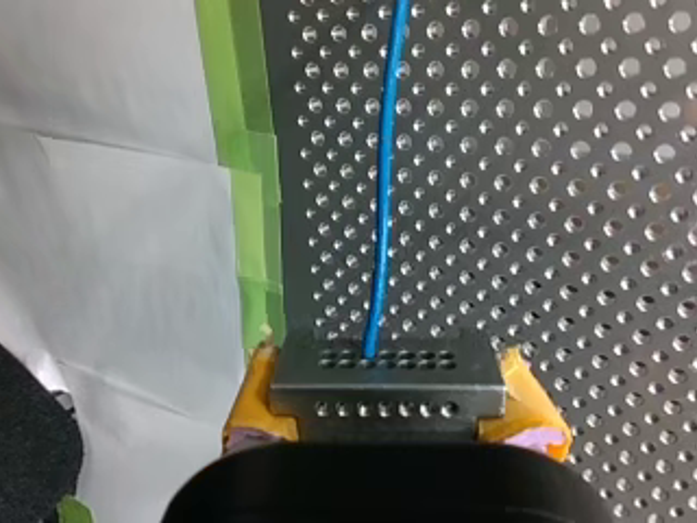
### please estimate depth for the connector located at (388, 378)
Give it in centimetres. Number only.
11.4

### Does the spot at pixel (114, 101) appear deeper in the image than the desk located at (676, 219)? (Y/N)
Y

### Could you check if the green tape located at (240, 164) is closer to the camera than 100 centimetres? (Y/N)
Y

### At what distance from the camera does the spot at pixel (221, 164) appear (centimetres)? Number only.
46.3

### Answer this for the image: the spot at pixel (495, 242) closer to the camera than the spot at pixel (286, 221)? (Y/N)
Y

